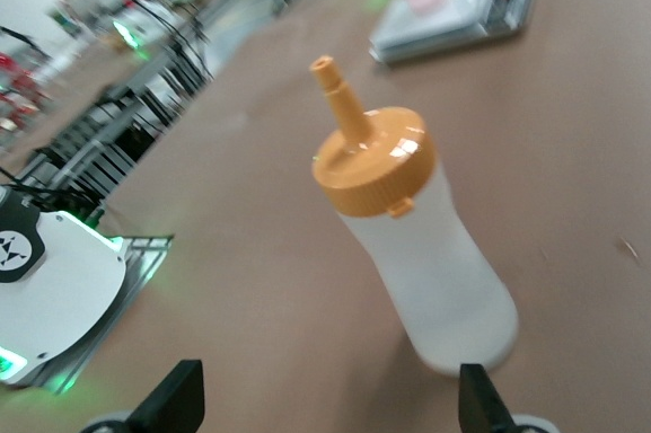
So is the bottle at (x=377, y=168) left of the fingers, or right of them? Right.
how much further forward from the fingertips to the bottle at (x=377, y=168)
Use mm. 7 mm.
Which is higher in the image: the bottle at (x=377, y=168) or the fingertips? The bottle at (x=377, y=168).
